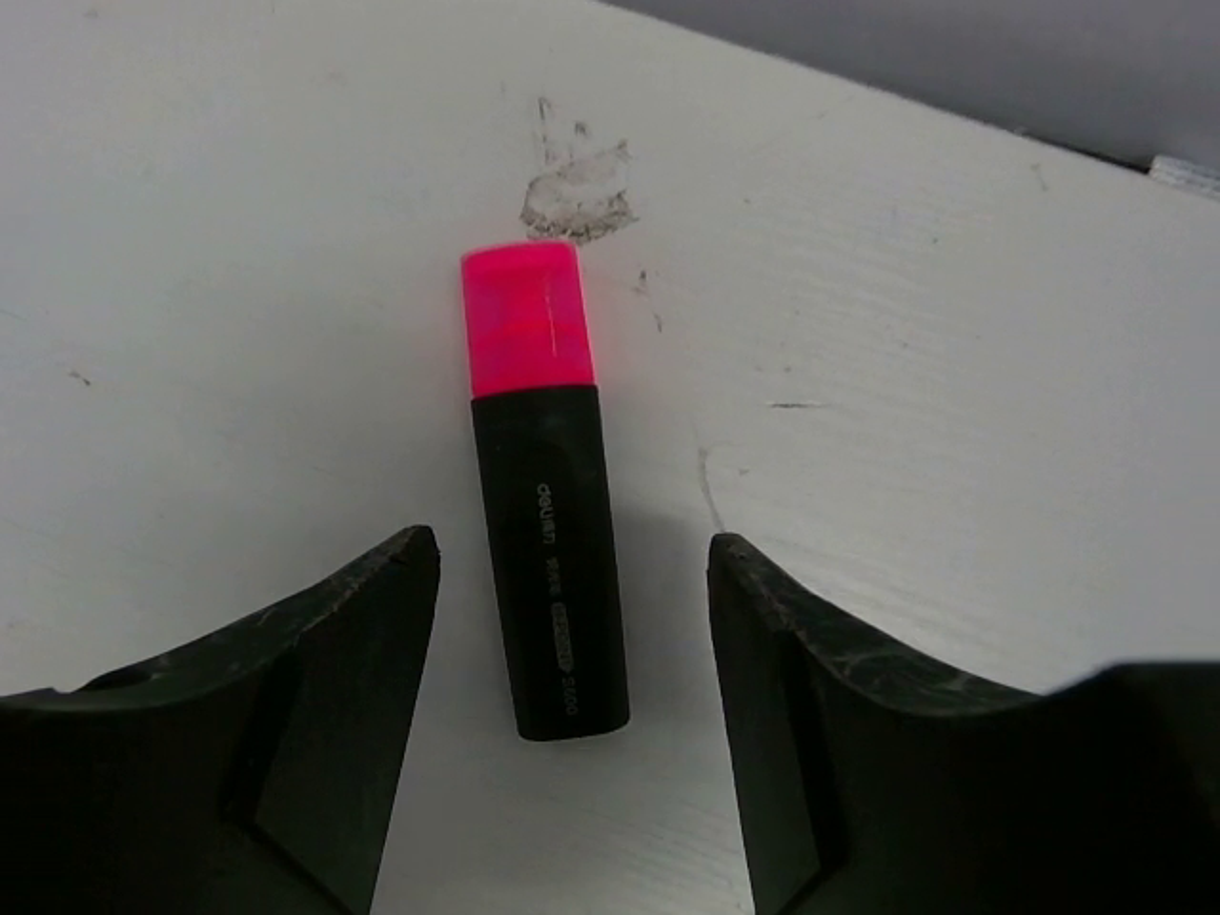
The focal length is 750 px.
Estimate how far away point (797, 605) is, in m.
0.102
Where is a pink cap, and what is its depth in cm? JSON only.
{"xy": [527, 334], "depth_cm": 15.7}
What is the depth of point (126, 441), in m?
0.169
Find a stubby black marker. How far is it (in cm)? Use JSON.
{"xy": [536, 408], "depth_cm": 15.4}
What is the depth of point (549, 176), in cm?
17.6
